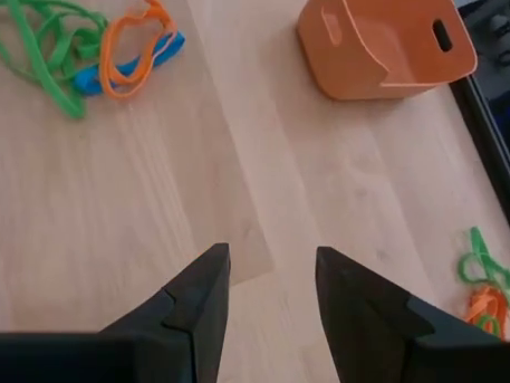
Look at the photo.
Horizontally, the orange basket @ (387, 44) is offset from the gripper to the right.
Only counting the approach direction, the orange basket is forward of the fingertip plane by 296 millimetres.
For the fingers to point right at the orange basket, the wrist-cam view says move up.
